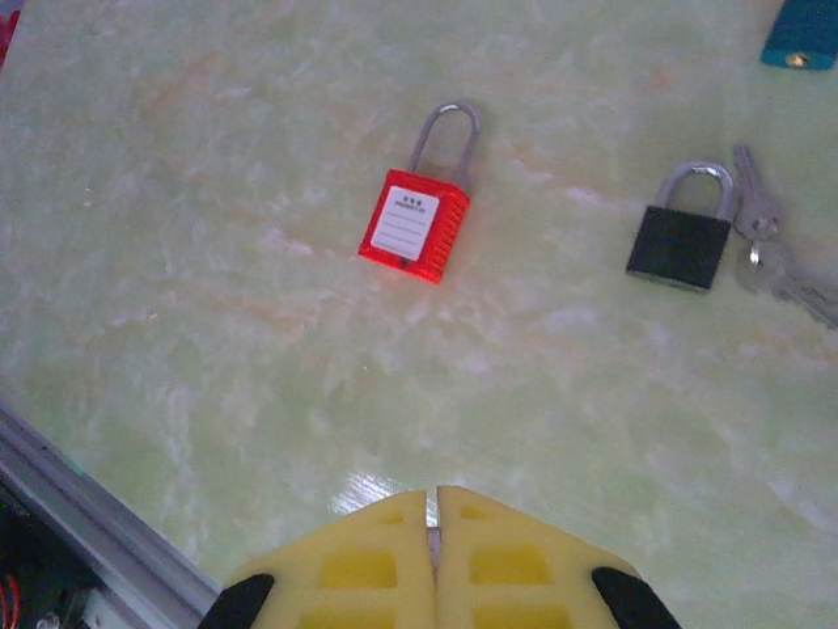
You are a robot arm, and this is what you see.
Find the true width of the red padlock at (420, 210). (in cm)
4.0
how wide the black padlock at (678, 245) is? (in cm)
3.1
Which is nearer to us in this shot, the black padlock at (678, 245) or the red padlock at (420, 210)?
black padlock
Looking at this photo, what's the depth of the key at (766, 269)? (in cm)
19.3
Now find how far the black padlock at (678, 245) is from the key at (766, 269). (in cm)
3.4
